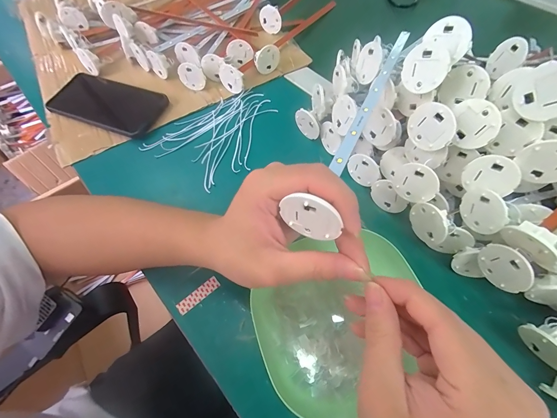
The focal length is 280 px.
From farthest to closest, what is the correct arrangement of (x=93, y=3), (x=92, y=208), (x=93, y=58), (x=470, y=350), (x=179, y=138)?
(x=93, y=3) > (x=93, y=58) > (x=179, y=138) > (x=92, y=208) > (x=470, y=350)

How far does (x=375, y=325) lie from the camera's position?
0.156 m

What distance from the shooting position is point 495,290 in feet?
0.838

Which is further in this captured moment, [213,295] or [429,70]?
[213,295]

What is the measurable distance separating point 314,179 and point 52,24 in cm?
57.4

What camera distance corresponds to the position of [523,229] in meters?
0.207

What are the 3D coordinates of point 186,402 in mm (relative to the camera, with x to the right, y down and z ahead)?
(-127, 266, 386)

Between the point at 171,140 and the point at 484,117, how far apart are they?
0.335m

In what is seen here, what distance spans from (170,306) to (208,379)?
20.0 centimetres

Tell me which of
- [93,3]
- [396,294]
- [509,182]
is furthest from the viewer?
[93,3]

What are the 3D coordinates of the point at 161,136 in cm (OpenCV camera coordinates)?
(-15.3, -9.5, 36.6)

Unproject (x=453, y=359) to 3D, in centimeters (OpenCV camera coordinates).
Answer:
(8.0, 6.9, 12.8)

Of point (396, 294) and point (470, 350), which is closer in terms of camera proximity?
point (470, 350)

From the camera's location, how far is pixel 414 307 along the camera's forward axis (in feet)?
0.480

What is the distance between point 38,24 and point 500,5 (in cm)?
87.9

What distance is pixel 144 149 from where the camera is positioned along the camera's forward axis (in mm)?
363

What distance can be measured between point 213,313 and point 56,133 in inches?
13.49

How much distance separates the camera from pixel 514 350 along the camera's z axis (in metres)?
0.237

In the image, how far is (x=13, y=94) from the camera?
1.186m

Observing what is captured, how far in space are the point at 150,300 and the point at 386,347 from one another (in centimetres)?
107.4

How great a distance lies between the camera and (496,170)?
228 millimetres

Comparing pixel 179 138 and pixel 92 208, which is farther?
pixel 179 138

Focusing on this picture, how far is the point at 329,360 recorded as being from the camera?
0.777 ft
